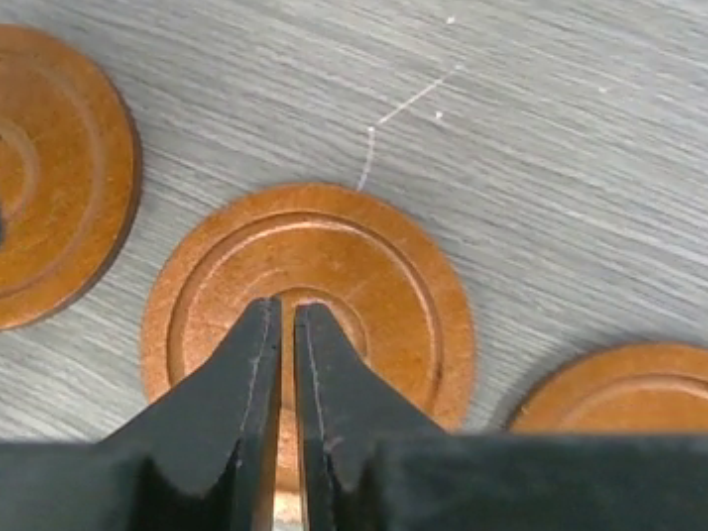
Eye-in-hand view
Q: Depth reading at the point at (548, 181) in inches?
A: 10.6
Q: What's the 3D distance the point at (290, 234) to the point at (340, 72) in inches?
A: 2.4
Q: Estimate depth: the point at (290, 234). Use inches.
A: 10.2
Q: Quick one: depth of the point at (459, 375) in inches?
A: 10.0
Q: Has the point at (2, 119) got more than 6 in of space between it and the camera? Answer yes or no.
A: Yes
